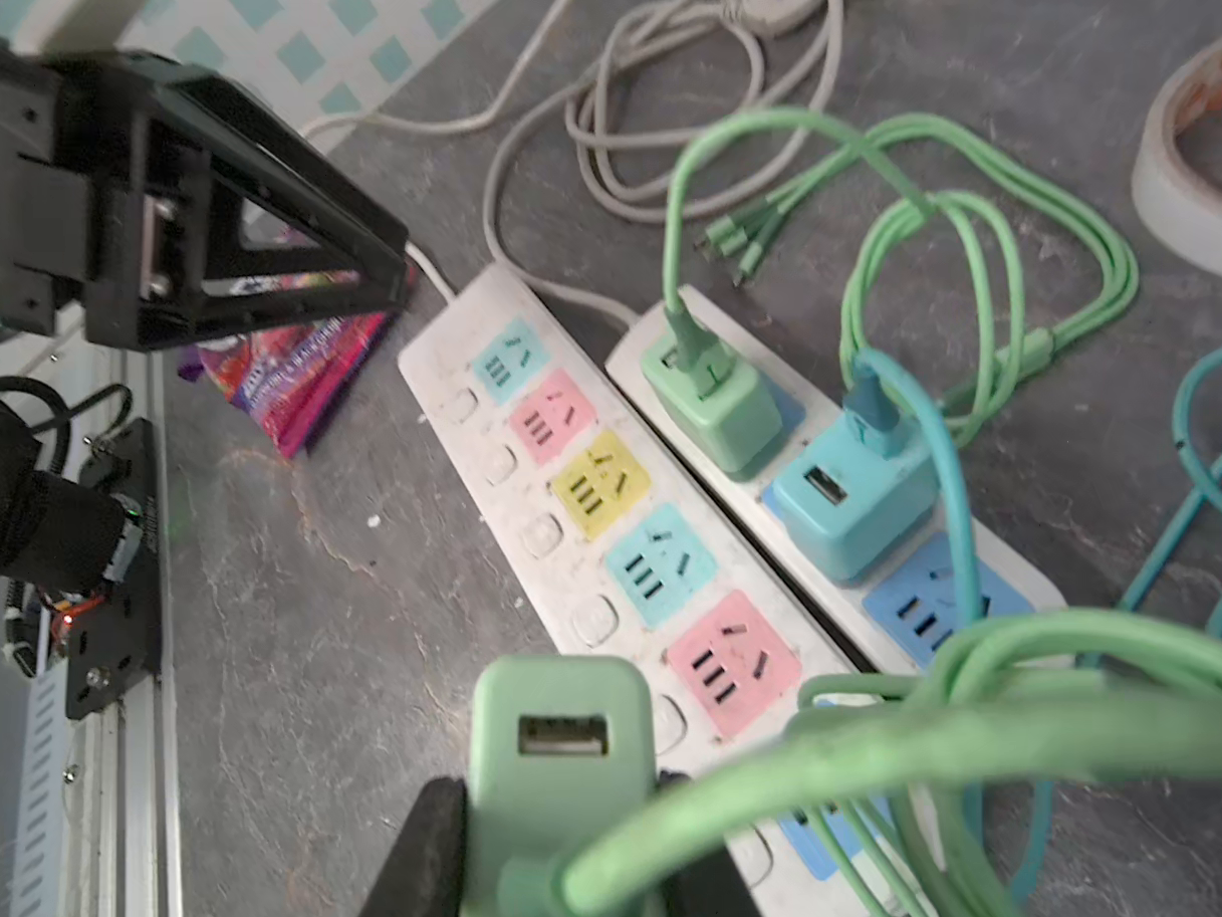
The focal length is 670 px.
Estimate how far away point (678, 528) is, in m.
0.253
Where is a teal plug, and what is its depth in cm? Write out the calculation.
Pixel: (856, 490)
Edge pixels: (814, 439), (902, 536)
Apparent span = sqrt((902 - 814)^2 + (536 - 439)^2) = 131 px
True span ≈ 3.9 cm
Distance from the camera = focal length * true span / apparent span = 670 * 3.9 / 131 = 19.9 cm
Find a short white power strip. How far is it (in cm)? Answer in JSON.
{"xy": [642, 579], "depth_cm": 25.2}
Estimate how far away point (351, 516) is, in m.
0.378
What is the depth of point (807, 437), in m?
0.245
